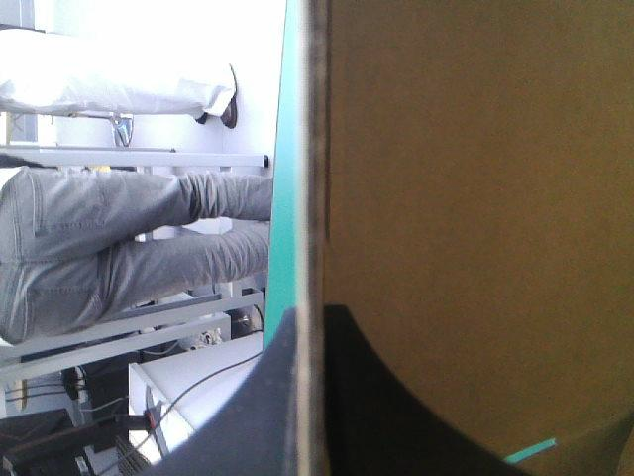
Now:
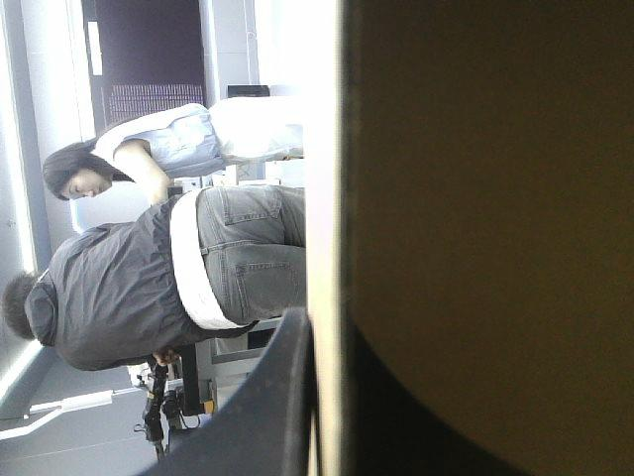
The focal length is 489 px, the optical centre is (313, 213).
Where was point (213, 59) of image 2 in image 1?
out of view
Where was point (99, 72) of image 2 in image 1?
out of view
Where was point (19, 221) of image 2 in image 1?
out of view
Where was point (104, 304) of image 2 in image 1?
out of view
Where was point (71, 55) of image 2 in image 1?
out of view
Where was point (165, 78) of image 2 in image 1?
out of view
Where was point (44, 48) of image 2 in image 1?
out of view
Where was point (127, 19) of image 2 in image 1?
out of view
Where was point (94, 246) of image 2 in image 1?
out of view
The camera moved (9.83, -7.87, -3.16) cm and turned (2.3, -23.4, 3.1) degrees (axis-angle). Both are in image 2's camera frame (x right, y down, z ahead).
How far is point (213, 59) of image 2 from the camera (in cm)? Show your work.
Match in image 1: out of view, so can't triangulate
Depth ≈ 363.4 cm
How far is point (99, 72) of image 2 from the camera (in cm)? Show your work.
Match in image 1: out of view, so can't triangulate
Depth ≈ 343.9 cm
